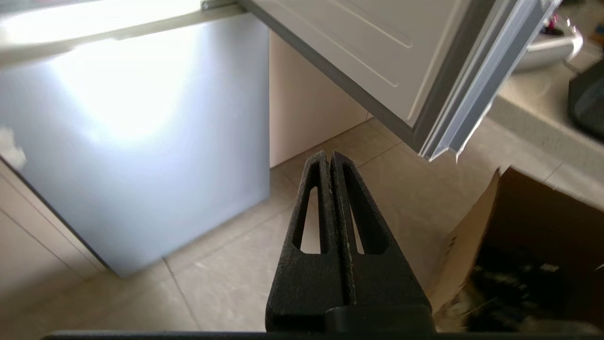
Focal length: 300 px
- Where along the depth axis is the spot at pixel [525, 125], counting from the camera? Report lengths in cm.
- Maybe 43.7 cm.
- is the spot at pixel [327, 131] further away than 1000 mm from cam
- Yes
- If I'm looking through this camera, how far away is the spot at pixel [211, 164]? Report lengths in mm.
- Approximately 933 mm.
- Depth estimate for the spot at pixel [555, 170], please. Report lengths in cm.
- The depth is 150.0 cm.
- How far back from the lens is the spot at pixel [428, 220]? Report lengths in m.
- I'd say 1.275 m.
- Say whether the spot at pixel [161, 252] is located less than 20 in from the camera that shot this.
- No
